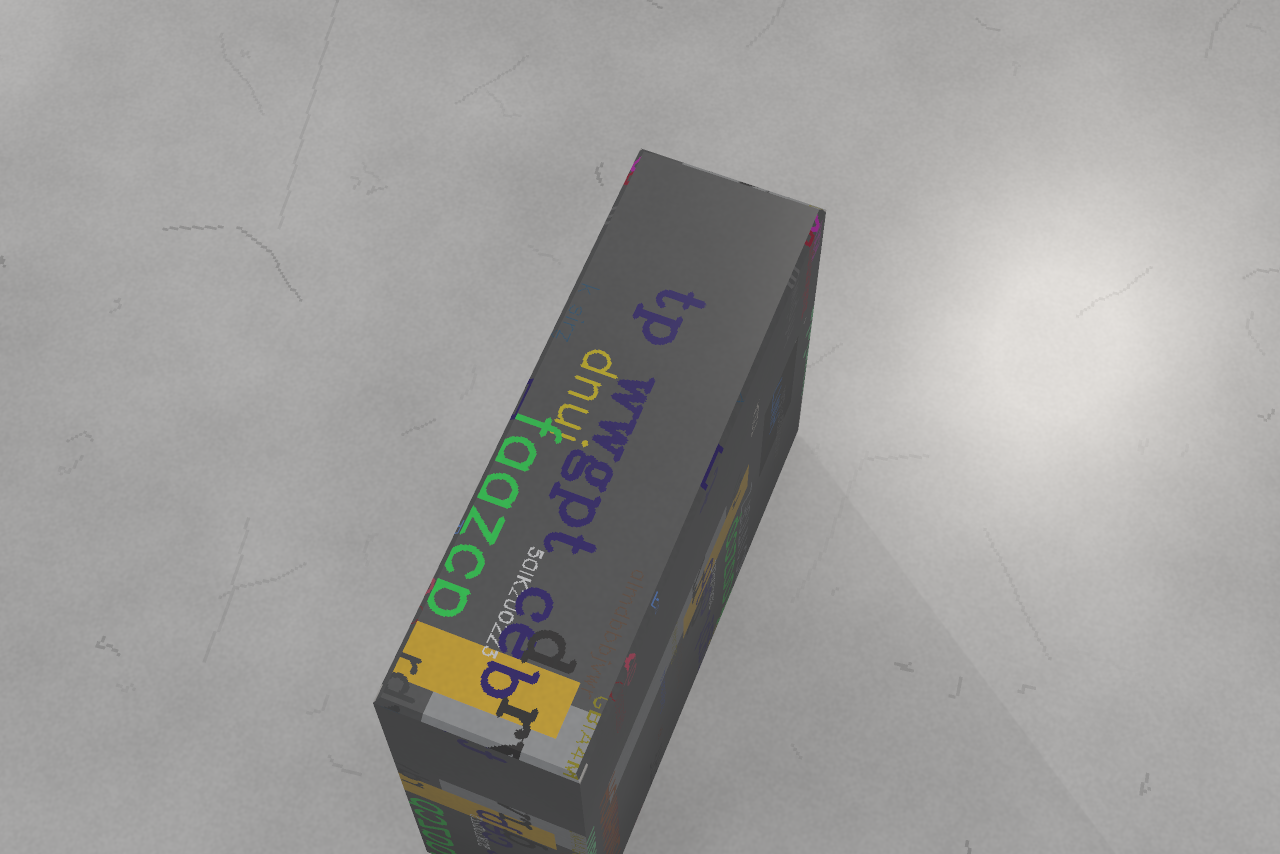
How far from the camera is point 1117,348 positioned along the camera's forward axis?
0.361 m

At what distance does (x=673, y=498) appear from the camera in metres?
0.273

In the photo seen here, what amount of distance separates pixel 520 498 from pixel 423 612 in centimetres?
2.0

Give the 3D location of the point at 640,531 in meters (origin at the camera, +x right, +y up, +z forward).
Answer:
(0.000, -0.013, 0.271)

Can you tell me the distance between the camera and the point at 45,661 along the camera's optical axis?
0.338 metres

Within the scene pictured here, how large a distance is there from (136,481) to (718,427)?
12.0 cm

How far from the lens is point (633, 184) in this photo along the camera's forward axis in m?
0.295

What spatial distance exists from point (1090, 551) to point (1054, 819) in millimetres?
46

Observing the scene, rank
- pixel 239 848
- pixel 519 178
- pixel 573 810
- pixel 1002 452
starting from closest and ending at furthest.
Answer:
pixel 573 810 < pixel 239 848 < pixel 1002 452 < pixel 519 178

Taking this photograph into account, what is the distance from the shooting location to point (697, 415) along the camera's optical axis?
10.97 inches

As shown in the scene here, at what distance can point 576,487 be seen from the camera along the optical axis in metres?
0.274

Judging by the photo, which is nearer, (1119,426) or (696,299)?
(696,299)

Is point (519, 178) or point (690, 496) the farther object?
point (519, 178)

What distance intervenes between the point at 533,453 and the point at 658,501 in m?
0.018

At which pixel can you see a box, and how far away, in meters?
(608, 523), 0.272 meters

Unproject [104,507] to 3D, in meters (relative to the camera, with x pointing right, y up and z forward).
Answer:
(-0.088, -0.013, 0.350)

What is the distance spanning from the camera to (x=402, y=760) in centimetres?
28.1

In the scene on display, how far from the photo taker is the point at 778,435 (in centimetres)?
33.0
